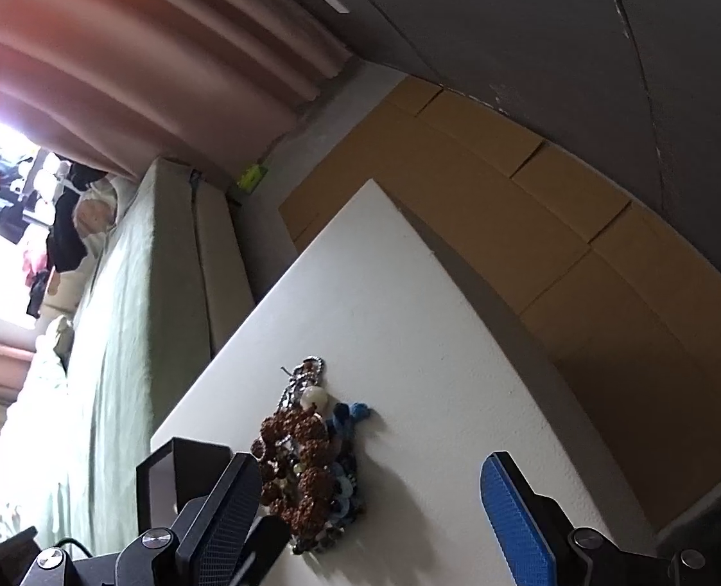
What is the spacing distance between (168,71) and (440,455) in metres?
1.549

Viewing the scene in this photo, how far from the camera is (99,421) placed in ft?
2.281

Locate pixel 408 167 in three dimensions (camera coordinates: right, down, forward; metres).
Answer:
(0.123, -0.333, 1.007)

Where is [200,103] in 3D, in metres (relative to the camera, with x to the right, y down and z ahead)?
(-0.604, -0.753, 1.320)

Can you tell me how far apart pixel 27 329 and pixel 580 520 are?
2439 mm

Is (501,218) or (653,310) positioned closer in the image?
(653,310)

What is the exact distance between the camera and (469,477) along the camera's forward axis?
180 millimetres

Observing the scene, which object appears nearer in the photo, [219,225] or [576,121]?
[576,121]

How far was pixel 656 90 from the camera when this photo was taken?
1.065ft

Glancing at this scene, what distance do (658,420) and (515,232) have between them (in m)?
0.428

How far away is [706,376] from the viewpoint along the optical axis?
39.8cm

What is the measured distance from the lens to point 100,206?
1480mm

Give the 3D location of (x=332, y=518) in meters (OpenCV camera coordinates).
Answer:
(-0.017, 0.130, 0.203)

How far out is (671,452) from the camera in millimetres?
394

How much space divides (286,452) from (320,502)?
0.205 feet

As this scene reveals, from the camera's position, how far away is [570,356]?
55.8 cm

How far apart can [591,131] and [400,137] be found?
62.3cm

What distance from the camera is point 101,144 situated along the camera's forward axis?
1.236 metres

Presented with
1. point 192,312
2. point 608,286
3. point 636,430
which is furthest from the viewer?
point 192,312

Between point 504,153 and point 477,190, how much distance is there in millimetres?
113

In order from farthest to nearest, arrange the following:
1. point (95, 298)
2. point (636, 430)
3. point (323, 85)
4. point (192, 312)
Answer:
point (323, 85), point (95, 298), point (192, 312), point (636, 430)

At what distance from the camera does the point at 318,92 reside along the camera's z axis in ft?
4.847

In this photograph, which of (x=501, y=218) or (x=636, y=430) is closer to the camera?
(x=636, y=430)
